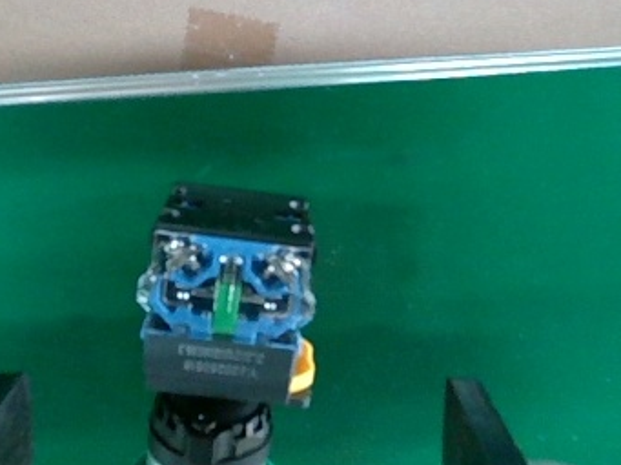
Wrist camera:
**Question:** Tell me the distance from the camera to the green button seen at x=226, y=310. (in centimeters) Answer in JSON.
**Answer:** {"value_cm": 12.8}

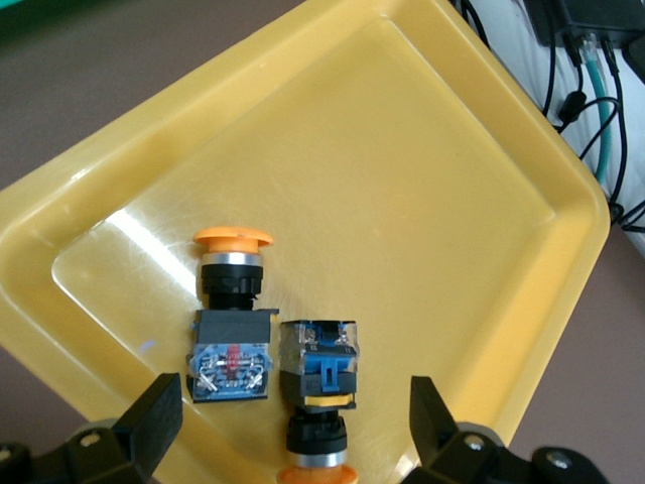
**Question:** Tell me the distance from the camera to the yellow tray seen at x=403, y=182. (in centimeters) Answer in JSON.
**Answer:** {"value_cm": 26.7}

